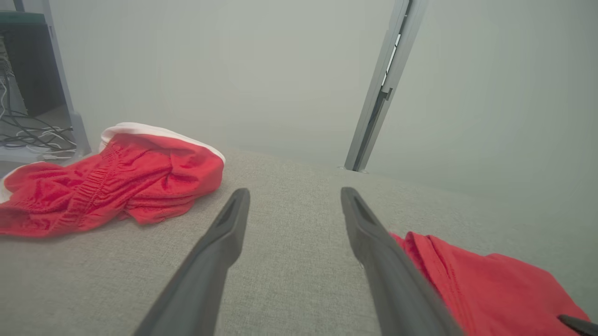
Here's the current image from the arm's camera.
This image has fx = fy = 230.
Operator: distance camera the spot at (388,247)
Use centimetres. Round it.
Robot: 7 centimetres.
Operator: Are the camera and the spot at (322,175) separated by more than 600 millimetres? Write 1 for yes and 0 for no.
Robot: 0
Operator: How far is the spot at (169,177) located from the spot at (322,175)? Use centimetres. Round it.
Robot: 24 centimetres.
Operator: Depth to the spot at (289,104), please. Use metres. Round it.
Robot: 0.69 metres.
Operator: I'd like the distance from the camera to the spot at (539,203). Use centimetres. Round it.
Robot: 73 centimetres.
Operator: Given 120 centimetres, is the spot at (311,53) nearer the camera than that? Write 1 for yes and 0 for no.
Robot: 1
